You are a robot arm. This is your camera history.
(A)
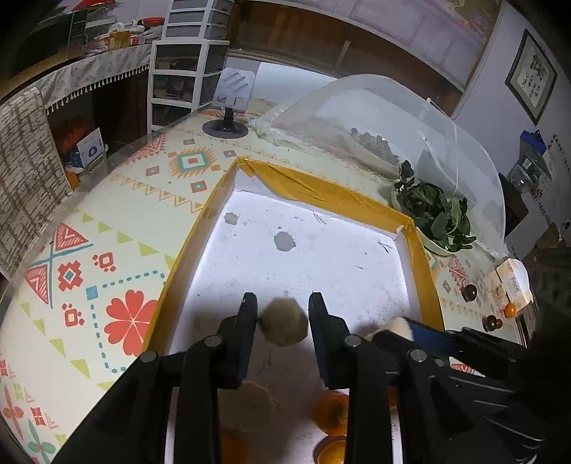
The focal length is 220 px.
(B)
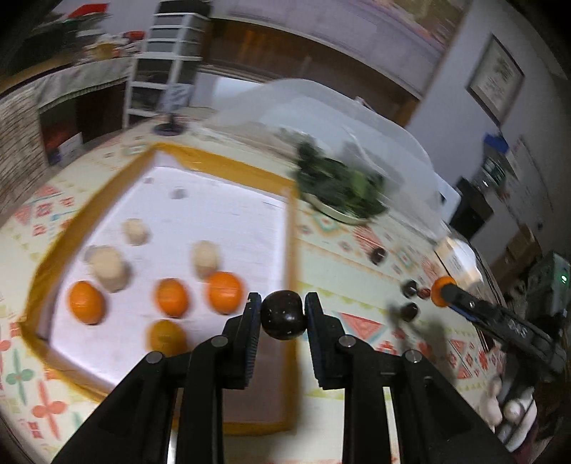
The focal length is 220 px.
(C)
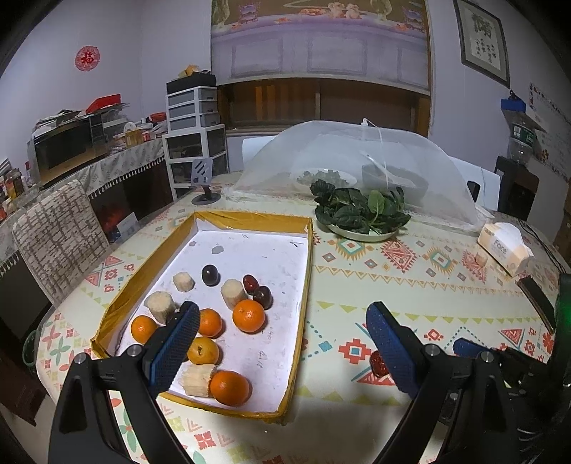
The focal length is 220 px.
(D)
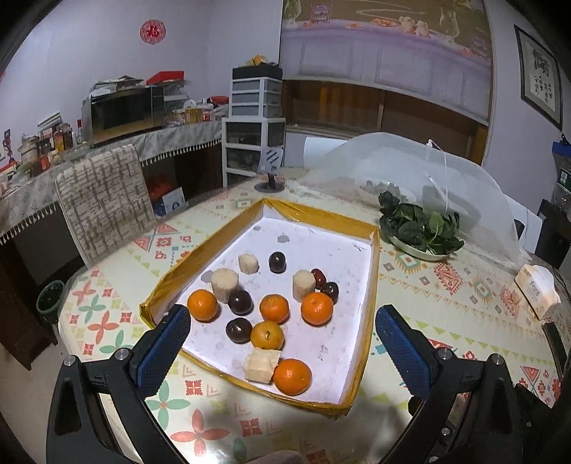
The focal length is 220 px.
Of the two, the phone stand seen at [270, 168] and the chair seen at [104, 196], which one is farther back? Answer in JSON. {"value": "chair"}
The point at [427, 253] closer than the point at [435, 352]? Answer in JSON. {"value": false}
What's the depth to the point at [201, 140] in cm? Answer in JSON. {"value_cm": 134.8}
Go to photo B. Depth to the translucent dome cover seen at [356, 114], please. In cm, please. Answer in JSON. {"value_cm": 48.2}
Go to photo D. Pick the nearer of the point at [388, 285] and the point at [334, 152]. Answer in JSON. {"value": "point at [388, 285]"}
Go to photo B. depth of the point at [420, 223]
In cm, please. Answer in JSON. {"value_cm": 49.3}
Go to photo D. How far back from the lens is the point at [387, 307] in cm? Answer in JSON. {"value_cm": 9.6}
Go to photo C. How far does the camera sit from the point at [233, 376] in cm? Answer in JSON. {"value_cm": 16.4}
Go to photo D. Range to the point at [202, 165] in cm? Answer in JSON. {"value_cm": 164.7}
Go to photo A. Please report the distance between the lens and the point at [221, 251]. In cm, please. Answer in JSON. {"value_cm": 19.0}
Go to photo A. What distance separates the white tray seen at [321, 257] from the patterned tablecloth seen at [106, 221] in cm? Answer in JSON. {"value_cm": 22.7}
